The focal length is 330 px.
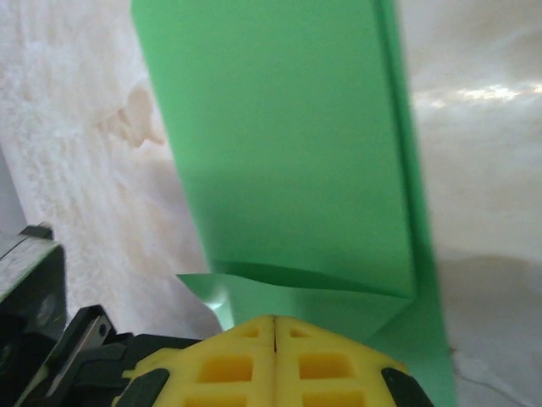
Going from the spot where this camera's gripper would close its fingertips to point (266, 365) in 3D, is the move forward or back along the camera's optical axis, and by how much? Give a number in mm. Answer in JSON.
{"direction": "back", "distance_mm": 28}

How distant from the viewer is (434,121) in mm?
67

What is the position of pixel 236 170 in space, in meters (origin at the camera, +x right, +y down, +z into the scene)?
(-0.012, -0.013, 0.117)

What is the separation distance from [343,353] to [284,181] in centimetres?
5.2

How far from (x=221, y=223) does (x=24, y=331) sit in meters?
0.072

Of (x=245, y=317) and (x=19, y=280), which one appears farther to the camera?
(x=245, y=317)

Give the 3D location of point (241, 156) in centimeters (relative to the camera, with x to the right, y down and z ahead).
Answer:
(-1.0, -1.7, 11.3)

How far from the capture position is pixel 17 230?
1.942ft

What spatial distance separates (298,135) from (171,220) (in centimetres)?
9.5

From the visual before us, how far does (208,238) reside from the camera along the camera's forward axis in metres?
0.145

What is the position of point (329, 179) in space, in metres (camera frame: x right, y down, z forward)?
(0.016, -0.008, 0.091)

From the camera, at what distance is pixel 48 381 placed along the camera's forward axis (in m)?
0.132

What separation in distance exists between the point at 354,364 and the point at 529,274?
0.124ft

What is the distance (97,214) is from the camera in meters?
0.255

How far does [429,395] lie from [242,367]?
0.174 feet

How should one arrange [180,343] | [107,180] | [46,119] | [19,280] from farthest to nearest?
[46,119] → [107,180] → [180,343] → [19,280]

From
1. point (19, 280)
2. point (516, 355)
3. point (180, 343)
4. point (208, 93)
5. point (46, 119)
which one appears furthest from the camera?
point (46, 119)

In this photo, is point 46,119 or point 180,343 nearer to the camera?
point 180,343

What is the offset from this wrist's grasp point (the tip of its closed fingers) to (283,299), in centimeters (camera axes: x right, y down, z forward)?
(0.4, -0.3, 2.4)

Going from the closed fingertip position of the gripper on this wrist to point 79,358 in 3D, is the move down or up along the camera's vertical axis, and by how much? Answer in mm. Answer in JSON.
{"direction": "down", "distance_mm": 26}

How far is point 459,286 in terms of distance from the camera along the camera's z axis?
0.073m

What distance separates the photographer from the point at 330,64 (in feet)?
0.262

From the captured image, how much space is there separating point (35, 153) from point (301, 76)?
1.233 feet

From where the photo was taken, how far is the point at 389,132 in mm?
75

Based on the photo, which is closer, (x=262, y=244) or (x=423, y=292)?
(x=423, y=292)

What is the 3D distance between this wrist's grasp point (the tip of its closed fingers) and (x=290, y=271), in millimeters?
25

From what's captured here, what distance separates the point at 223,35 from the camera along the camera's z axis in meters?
0.102
